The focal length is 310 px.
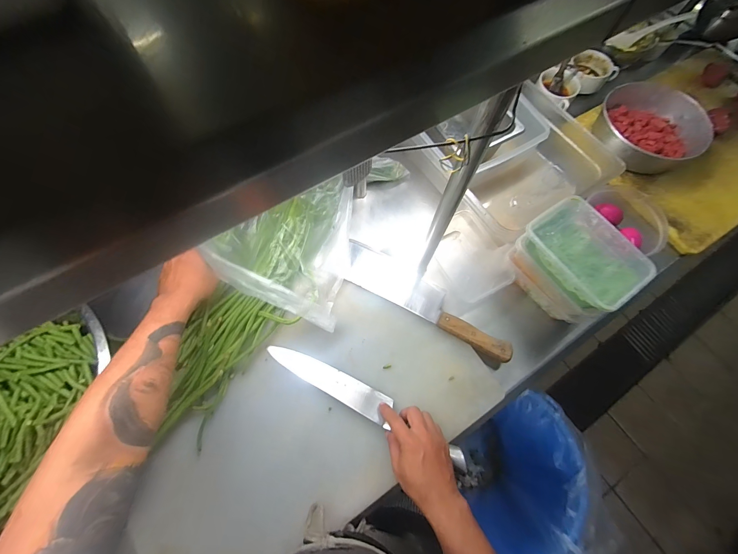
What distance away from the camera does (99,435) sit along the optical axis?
306 millimetres

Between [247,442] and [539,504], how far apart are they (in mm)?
876

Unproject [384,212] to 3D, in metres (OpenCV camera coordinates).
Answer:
(0.034, -0.141, 0.681)

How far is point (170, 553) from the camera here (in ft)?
1.499

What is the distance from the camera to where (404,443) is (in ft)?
1.467

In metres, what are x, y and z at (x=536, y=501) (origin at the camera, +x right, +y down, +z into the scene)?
(0.489, 0.656, 0.919)

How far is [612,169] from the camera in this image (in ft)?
2.076

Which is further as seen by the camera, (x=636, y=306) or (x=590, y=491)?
(x=636, y=306)

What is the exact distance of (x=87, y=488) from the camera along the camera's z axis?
0.268 m

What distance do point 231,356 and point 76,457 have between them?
9.63 inches

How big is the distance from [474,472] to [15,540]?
133.7 cm

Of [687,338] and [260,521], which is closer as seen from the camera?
[260,521]

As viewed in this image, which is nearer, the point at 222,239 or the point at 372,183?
the point at 222,239

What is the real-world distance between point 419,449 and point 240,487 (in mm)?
297

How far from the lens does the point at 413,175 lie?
687mm

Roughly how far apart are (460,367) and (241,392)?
38.2 cm

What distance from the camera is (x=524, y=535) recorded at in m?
0.874

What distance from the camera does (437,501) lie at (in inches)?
16.19

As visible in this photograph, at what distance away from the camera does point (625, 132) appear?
727 millimetres

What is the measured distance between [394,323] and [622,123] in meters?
0.735

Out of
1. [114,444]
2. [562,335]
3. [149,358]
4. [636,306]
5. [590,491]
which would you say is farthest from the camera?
[636,306]

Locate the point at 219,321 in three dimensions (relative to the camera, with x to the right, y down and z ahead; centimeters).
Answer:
(-26.2, 7.8, 54.9)

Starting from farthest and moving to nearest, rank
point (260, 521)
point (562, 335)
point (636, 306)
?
1. point (636, 306)
2. point (562, 335)
3. point (260, 521)
